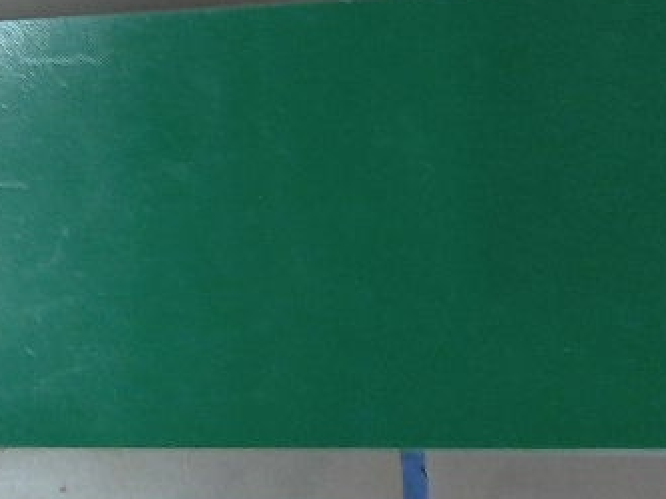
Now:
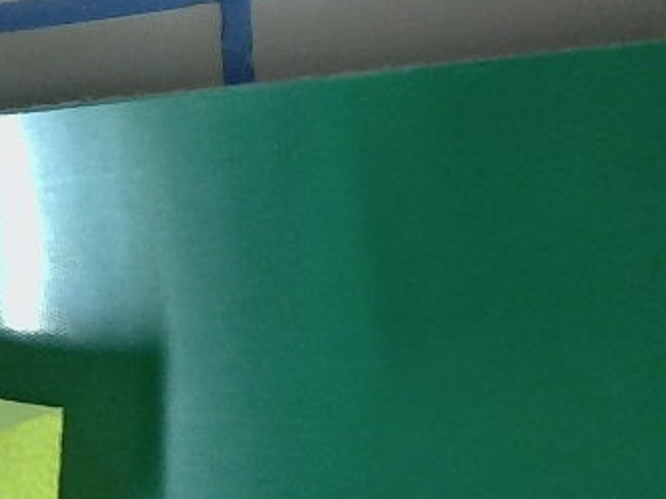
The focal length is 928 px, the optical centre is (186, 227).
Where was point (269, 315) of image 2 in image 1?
[476, 161]
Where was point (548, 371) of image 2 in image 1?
out of view
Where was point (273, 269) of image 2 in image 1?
[481, 126]
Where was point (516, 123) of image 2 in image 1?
out of view
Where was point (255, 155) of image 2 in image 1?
[472, 41]
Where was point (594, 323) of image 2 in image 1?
out of view
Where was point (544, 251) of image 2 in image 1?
out of view
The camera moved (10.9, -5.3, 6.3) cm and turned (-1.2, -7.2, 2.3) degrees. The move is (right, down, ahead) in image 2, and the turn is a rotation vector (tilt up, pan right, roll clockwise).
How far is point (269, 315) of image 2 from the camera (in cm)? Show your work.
In image 1: (476, 161)
Lens distortion: small
Without the rotation = (476, 161) rotated by (1.2, 7.2, -2.3) degrees = (607, 123)
Disparity in x = 607 - 269 = 338 px
Pixels from centre = 607 - 186 = 421 px
Depth = (focal length * move right - pixels from centre * move ahead) / disparity = (928 * 10.9 - 421 * 6.3) / 338 = (10115.2 - 2652.3) / 338 = 7462.9 / 338 = 22.1 cm
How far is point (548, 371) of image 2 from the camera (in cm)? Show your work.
In image 1: out of view, so can't triangulate
Depth ≈ 20.5 cm
